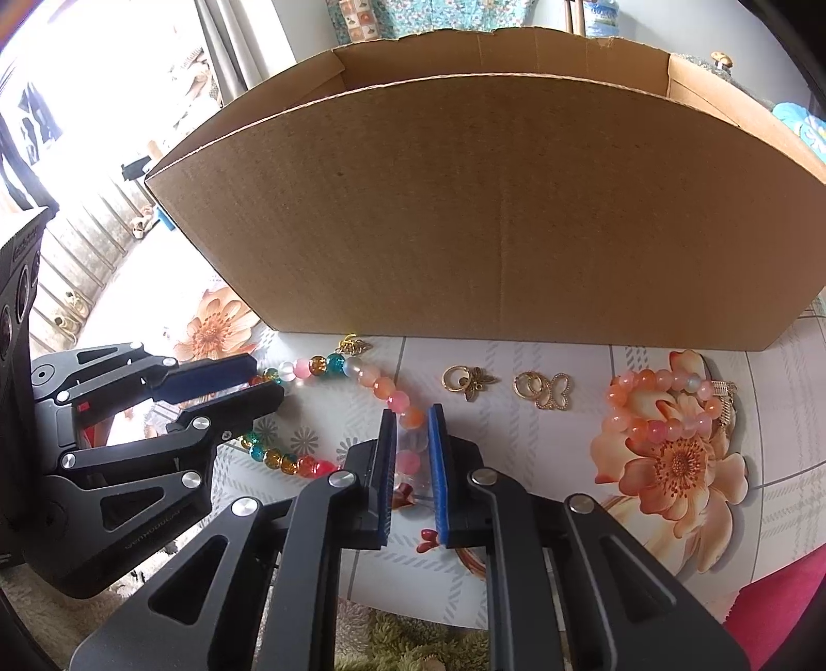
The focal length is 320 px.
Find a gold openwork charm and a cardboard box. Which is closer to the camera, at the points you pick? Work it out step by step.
Gold openwork charm: at (474, 381), depth ≈ 13.5 cm
Cardboard box: at (514, 182), depth ≈ 6.9 cm
Compare the depths: 6.9 < 13.5
Closer: cardboard box
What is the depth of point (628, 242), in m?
0.074
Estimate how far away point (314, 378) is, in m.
0.153
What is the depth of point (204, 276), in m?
0.217
